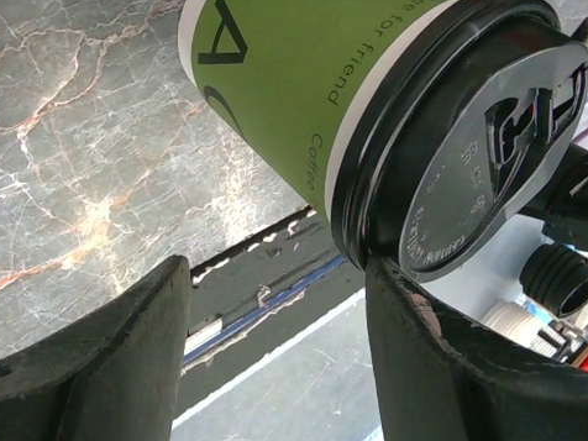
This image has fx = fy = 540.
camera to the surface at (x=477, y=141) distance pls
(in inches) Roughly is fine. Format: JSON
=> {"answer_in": 5}
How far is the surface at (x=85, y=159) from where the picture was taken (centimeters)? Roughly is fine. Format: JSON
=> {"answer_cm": 20}
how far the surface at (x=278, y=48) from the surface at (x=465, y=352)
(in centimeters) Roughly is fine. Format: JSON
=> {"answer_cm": 10}
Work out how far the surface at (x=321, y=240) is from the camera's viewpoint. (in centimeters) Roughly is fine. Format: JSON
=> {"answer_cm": 35}
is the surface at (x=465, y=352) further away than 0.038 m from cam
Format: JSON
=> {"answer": true}
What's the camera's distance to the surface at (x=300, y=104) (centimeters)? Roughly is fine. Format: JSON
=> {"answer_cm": 14}
